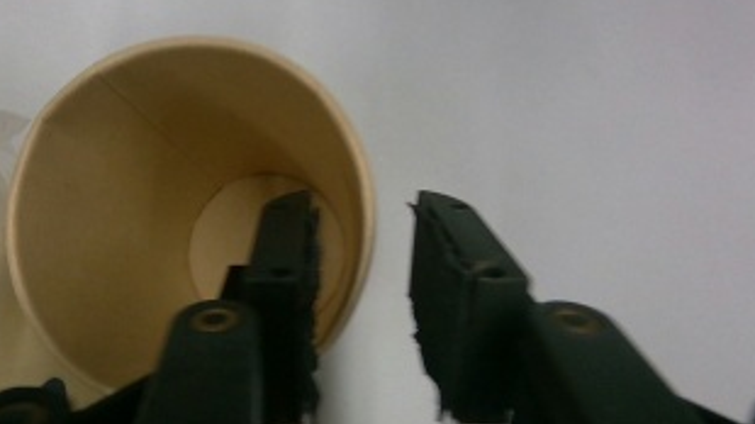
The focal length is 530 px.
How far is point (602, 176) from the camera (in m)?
0.175
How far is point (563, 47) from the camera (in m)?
0.184
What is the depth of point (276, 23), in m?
0.197
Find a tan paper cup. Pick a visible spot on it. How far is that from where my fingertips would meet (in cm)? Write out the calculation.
Where the fingertips would meet: pixel (359, 254), depth ~ 11.4 cm
Tan paper cup: pixel (193, 127), depth ~ 14.5 cm
Forward = object depth - fingertip depth = 14.5 - 11.4 = 3.1 cm
Right of the fingertips ~ -4.3 cm
Down from the fingertips ~ -3.3 cm
Distance = sqrt(forward**2 + right**2 + down**2) = sqrt(3.1**2 + (-4.3)**2 + (-3.3)**2) = 6.2 cm
